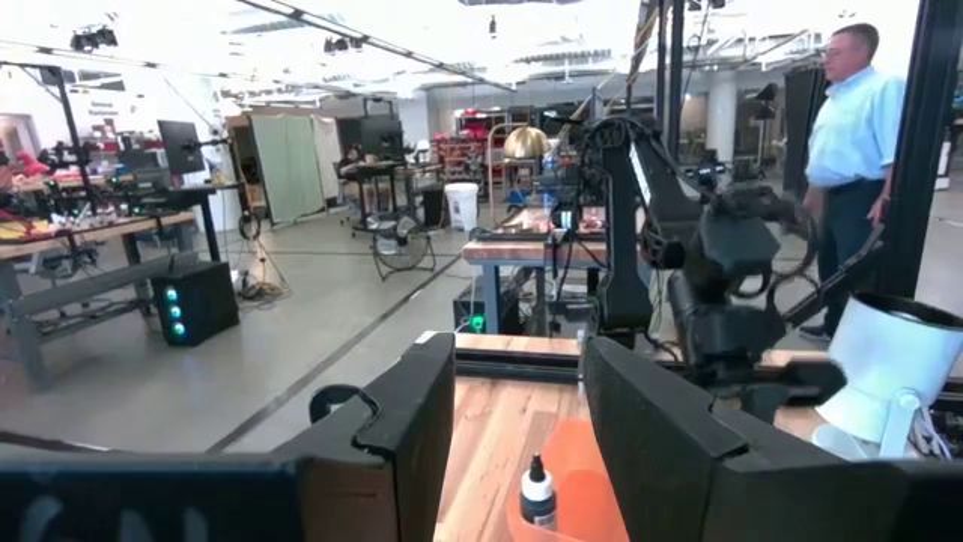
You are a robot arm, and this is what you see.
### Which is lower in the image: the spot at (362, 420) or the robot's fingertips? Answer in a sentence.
In the image, the spot at (362, 420) appears lower than the robot's fingertips.

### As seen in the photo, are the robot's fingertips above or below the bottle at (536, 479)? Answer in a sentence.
In the photo, the robot's fingertips are above the bottle at (536, 479).

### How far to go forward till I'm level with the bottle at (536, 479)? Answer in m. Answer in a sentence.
Depth-wise, along the approach, the bottle at (536, 479) lies in front of the fingers by 0.250 m.

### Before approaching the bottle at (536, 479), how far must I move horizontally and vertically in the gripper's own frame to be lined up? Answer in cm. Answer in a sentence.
To center the bottle at (536, 479) on the tool axis, the gripper moves 3.5 cm to the right and 26.5 cm down.

